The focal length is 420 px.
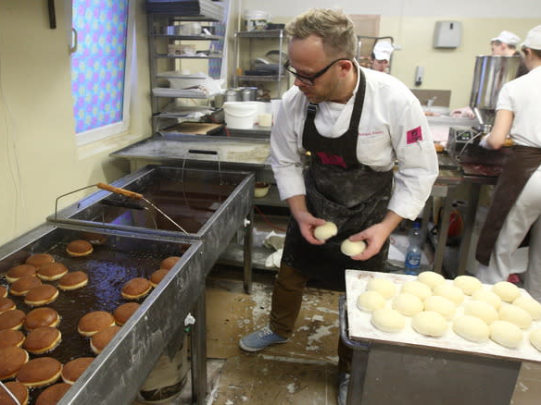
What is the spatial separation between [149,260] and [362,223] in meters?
0.99

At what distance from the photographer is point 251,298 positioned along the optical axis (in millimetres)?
3044

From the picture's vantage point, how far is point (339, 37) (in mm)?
1543

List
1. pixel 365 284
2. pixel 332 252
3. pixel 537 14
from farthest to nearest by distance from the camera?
pixel 537 14, pixel 332 252, pixel 365 284

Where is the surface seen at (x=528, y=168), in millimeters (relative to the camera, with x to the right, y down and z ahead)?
(1471, -193, 2510)

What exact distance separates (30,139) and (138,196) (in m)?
0.76

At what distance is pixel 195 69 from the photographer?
425 cm

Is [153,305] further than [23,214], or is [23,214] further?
[23,214]

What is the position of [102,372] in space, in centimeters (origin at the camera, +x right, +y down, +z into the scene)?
(-41, 41, 101)

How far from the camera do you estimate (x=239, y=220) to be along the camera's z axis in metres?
2.38

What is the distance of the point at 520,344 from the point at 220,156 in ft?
6.30

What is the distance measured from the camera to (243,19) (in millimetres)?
5898

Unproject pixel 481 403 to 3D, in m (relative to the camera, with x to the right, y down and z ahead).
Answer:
(0.66, 0.63, 1.37)

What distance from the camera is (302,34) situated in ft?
5.08

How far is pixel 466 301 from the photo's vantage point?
5.21ft

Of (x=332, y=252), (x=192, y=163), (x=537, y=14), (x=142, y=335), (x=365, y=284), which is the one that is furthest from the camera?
(x=537, y=14)

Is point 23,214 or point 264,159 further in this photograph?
point 264,159

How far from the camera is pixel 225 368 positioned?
7.64ft

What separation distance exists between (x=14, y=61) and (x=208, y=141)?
1.47 metres

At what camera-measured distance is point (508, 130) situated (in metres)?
2.60

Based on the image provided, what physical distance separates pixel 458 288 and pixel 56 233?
1646mm

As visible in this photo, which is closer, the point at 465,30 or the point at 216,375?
the point at 216,375

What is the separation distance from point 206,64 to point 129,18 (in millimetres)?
1686
